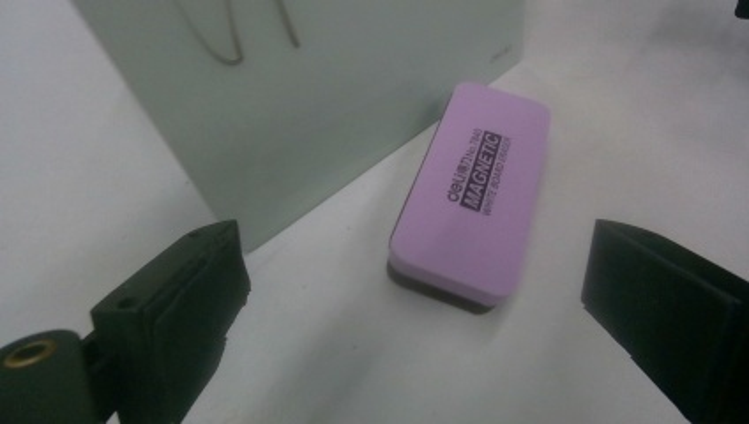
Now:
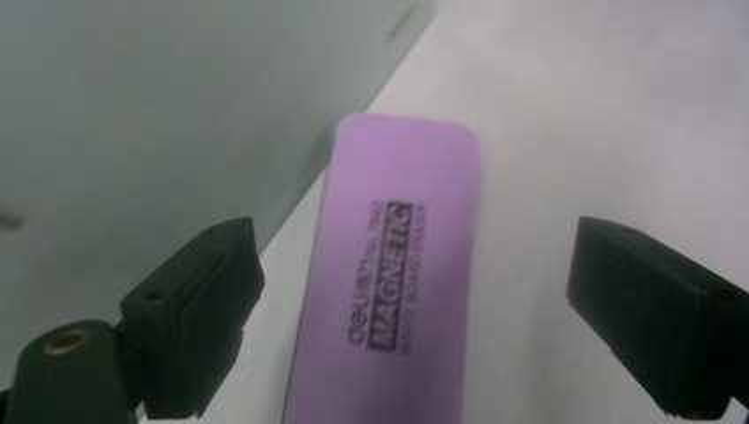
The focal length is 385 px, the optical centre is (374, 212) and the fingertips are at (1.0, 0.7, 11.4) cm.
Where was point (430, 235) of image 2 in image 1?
[511, 155]
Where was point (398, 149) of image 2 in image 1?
[495, 106]
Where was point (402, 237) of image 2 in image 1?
[492, 151]
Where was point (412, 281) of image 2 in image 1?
[496, 176]
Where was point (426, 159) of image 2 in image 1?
[514, 115]
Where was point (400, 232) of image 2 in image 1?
[491, 148]
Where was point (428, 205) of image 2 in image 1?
[512, 139]
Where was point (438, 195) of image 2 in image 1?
[520, 135]
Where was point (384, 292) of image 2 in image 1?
[476, 177]
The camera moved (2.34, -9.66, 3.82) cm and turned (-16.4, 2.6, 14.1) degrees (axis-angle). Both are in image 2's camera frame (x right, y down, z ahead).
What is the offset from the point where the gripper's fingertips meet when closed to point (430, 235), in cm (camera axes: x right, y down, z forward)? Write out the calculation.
In image 1: (511, 155)
Lens distortion: small
Without the rotation = (511, 155) rotated by (16.4, -2.6, -14.1) degrees = (471, 3)
Disparity in y = 3 − 235 = -232 px
Pixels from centre = 3 − 212 = -209 px
Depth = (focal length × move down − pixels from centre × move ahead) ÷ disparity = (385 × (-9.66) − (-209) × 3.82) ÷ (-232) = (-3719.1 − (-798.38)) ÷ (-232) = -2920.72 ÷ (-232) = 12.6 cm
Right of the camera = (x − centre x) × depth ÷ focal length = (430 − 374) × 12.6 ÷ 385 = 1.8 cm
Down from the camera = (y − centre y) × depth ÷ focal length = (235 − 212) × 12.6 ÷ 385 = 0.8 cm
From the fingertips = (right, down, depth) − fingertips = (1.8, 0.8, 12.6) − (1.0, 0.7, 11.4) = (0.8, 0.1, 1.2) cm
Between the fingers? maybe
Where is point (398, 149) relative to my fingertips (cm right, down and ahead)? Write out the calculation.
In image 1: (495, 106)
Lens distortion: small
Without the rotation = (495, 106) rotated by (16.4, -2.6, -14.1) degrees = (444, -53)
Disparity in y = -53 − 149 = -202 px
Pixels from centre = -53 − 212 = -265 px
Depth = (focal length × move down − pixels from centre × move ahead) ÷ disparity = (385 × (-9.66) − (-265) × 3.82) ÷ (-202) = (-3719.1 − (-1012.3)) ÷ (-202) = -2706.8 ÷ (-202) = 13.4 cm
Right of the camera = (x − centre x) × depth ÷ focal length = (398 − 374) × 13.4 ÷ 385 = 0.8 cm
Down from the camera = (y − centre y) × depth ÷ focal length = (149 − 212) × 13.4 ÷ 385 = -2.2 cm
From the fingertips = (right, down, depth) − fingertips = (0.8, -2.2, 13.4) − (1.0, 0.7, 11.4) = (-0.2, -2.9, 2.0) cm
Between the fingers? no
